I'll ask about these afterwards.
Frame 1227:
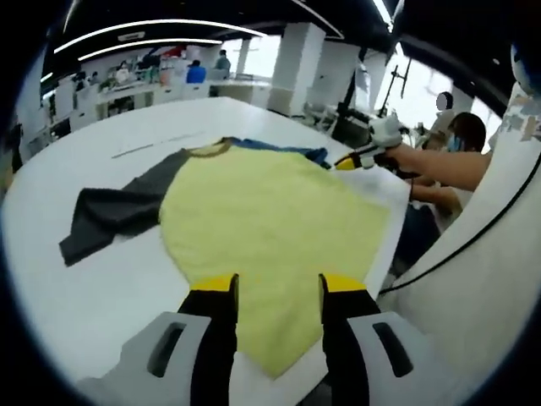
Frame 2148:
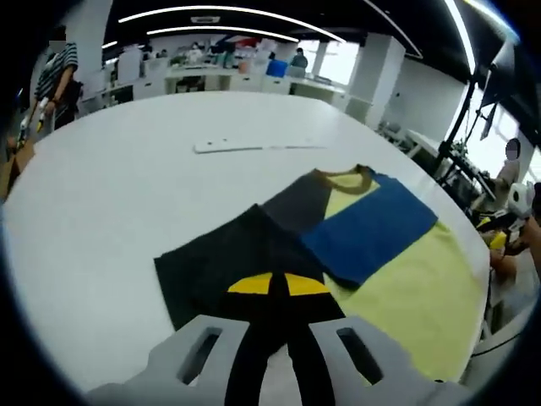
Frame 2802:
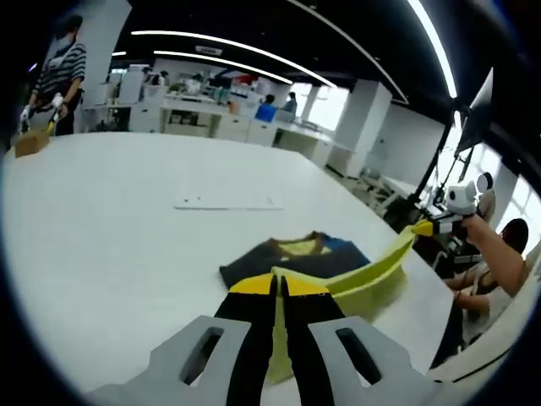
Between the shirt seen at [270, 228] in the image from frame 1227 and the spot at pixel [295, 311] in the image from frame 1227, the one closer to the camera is the spot at pixel [295, 311] in the image from frame 1227.
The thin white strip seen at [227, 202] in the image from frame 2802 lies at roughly 0.427 m from the camera.
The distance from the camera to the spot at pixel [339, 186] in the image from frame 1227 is 0.377 m.
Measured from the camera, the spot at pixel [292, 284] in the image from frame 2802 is 0.097 m away.
